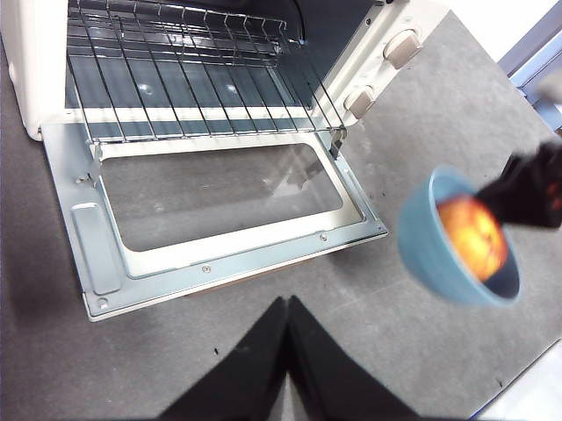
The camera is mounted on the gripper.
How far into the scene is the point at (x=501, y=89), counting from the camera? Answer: 924mm, roughly.
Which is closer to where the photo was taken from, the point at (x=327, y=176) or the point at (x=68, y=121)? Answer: Closer: the point at (x=68, y=121)
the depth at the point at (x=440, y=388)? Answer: Around 405mm.
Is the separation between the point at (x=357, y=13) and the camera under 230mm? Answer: nope
